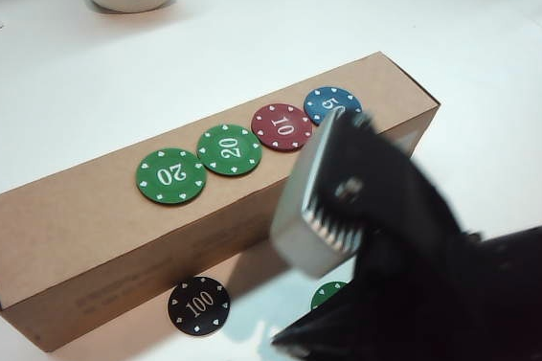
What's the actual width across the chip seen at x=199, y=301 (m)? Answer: around 0.038 m
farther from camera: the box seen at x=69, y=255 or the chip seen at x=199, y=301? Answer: the chip
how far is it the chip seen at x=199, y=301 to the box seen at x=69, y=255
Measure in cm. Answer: around 8.9 cm
